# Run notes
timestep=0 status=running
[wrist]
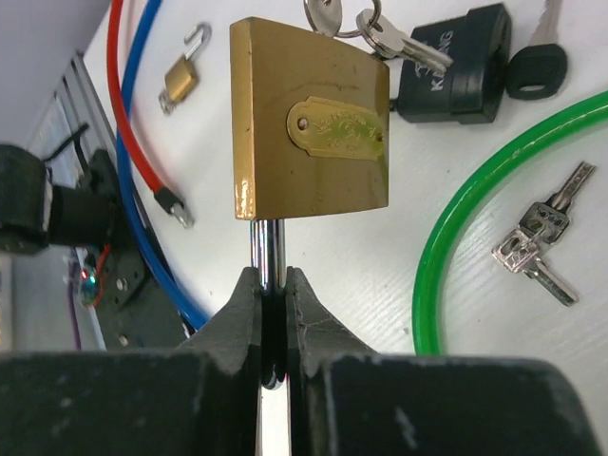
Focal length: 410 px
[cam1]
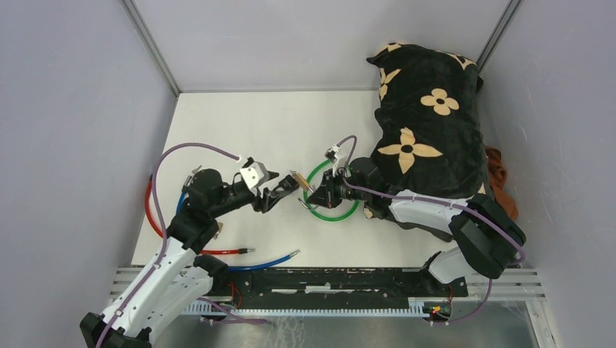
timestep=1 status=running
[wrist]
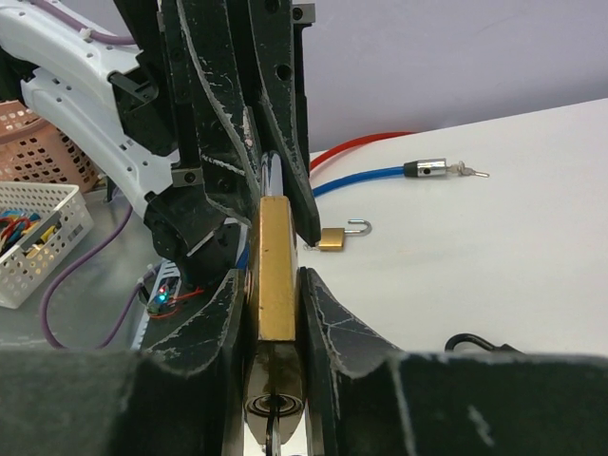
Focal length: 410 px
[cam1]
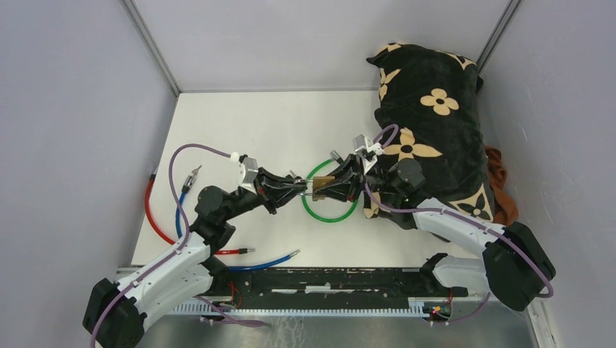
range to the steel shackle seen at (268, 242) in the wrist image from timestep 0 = 113 mm.
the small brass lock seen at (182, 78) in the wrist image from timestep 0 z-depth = 386 mm.
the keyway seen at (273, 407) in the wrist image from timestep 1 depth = 106 mm.
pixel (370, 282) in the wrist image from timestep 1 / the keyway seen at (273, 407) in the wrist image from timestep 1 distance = 400 mm.
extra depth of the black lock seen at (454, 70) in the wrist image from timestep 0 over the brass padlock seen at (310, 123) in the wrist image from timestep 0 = 97 mm.
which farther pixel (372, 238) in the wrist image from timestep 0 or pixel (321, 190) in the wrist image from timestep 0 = Pixel (372, 238) in the wrist image from timestep 0.
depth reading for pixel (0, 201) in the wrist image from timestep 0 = 316 mm.
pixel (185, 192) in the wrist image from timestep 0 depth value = 373 mm.
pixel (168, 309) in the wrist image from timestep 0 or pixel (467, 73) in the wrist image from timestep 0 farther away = Pixel (168, 309) in the wrist image from timestep 0.
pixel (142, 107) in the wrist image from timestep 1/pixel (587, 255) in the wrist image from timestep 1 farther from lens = Pixel (587, 255) in the wrist image from timestep 1.
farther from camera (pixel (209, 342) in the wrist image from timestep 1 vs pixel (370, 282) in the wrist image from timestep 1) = Pixel (370, 282) in the wrist image from timestep 1.
